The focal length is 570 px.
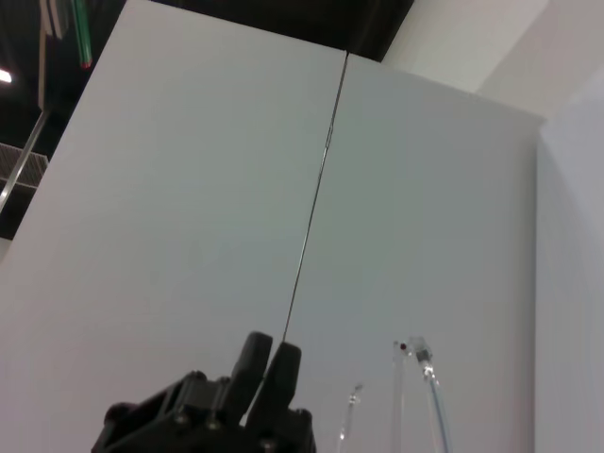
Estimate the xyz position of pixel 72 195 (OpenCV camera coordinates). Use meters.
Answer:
(-0.311, -0.043, 0.759)

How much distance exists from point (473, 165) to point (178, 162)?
0.45 metres

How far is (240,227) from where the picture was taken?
2.555 ft

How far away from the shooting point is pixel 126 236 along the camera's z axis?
2.447 ft

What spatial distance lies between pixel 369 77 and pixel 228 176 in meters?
0.30

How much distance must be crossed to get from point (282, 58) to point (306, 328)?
445mm

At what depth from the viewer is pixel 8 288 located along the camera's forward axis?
69.2 cm

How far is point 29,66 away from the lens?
3.83m

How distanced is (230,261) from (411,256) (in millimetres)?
252

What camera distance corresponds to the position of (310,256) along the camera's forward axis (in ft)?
2.55

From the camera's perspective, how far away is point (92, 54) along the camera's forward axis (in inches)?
150.80

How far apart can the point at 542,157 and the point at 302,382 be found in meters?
0.51

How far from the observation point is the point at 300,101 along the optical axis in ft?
2.92

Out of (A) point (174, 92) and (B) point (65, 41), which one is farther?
(B) point (65, 41)

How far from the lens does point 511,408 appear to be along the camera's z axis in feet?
2.41

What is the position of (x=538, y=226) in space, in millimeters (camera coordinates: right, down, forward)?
(336, -3, 843)

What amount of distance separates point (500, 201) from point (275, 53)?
42.3 centimetres

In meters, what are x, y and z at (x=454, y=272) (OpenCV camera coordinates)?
(0.205, 0.062, 0.804)

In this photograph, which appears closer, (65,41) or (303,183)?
(303,183)

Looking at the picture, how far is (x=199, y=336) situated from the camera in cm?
70.6
